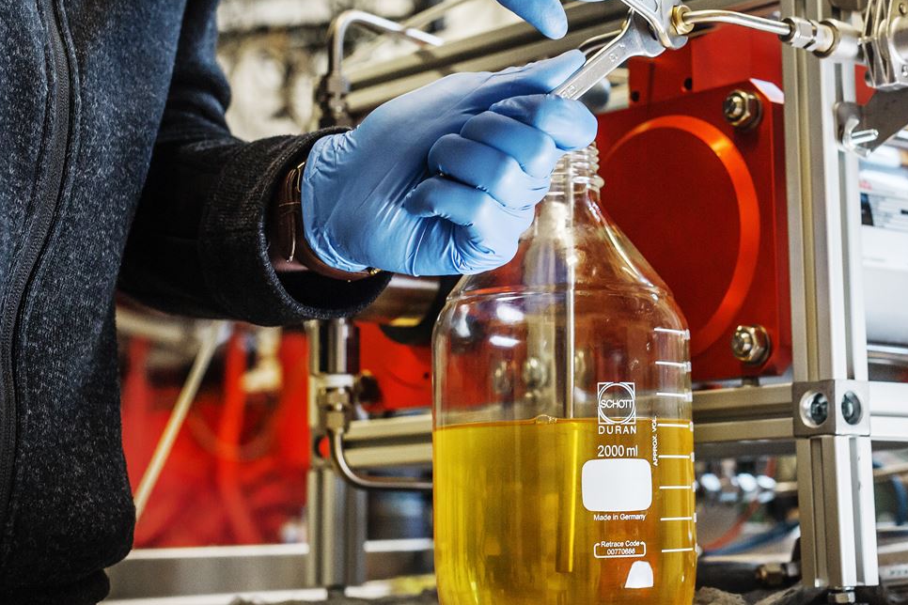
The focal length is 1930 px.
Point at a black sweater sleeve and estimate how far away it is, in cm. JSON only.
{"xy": [219, 182], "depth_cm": 106.1}
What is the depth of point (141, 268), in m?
1.13
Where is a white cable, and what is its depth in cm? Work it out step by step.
Pixel: (178, 416)
Endpoints: (135, 516), (217, 322)
Span in pixels = sqrt((217 - 135)^2 + (516 - 322)^2) = 211 px
Real span: about 19.8 cm
Depth = focal length * real span / span in pixels = 1930 * 19.8 / 211 = 181.1 cm
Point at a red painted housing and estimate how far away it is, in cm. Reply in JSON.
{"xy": [706, 215], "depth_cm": 104.5}
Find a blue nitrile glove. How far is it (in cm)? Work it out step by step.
Pixel: (443, 173)
Endpoints: (308, 241), (580, 104)
Span in pixels = sqrt((580 - 308)^2 + (241 - 104)^2) = 305 px
Real span: about 15.1 cm
Depth = focal length * real span / span in pixels = 1930 * 15.1 / 305 = 95.6 cm
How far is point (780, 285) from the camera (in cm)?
101.4
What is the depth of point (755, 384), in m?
1.03
